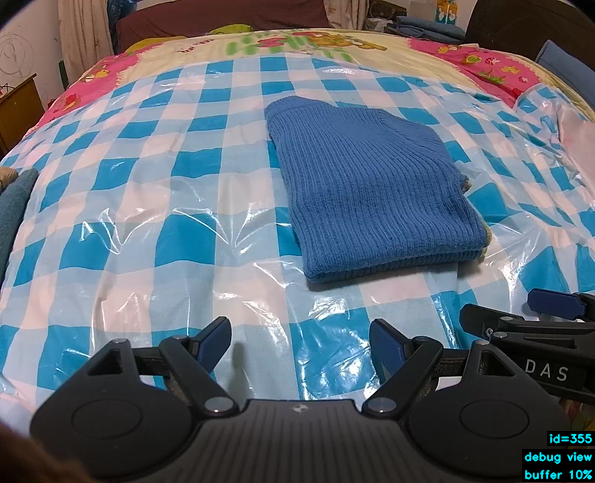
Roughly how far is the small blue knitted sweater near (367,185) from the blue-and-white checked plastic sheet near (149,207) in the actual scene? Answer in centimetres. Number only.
20.4
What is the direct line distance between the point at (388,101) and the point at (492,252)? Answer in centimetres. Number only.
31.3
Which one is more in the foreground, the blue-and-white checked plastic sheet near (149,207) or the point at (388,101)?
blue-and-white checked plastic sheet near (149,207)
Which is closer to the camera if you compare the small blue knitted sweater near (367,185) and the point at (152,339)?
point at (152,339)
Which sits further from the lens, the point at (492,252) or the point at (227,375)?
point at (492,252)
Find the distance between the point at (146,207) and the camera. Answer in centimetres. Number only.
24.0
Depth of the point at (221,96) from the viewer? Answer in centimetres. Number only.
40.4
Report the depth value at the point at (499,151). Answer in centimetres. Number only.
34.4
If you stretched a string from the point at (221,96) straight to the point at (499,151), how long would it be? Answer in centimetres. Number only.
47.7
